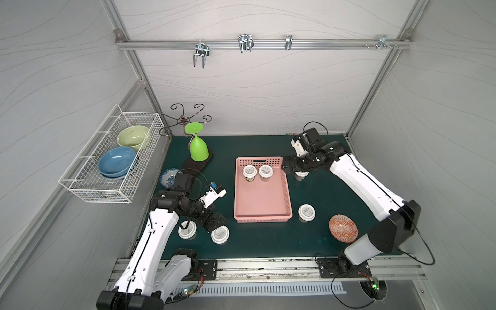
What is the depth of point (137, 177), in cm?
63.9
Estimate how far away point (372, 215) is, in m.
0.480
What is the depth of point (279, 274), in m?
0.742
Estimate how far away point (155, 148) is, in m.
0.755
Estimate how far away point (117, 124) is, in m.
0.743
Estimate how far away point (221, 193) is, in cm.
67.0
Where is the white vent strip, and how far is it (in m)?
(233, 288), 0.713 m
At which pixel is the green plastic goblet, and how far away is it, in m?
(199, 150), 0.854 m
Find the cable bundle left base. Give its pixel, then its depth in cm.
(192, 288), 70.0 cm
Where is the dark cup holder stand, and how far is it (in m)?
(183, 119), 0.851 m
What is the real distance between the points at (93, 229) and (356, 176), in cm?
86.1
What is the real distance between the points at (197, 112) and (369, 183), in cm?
74.2
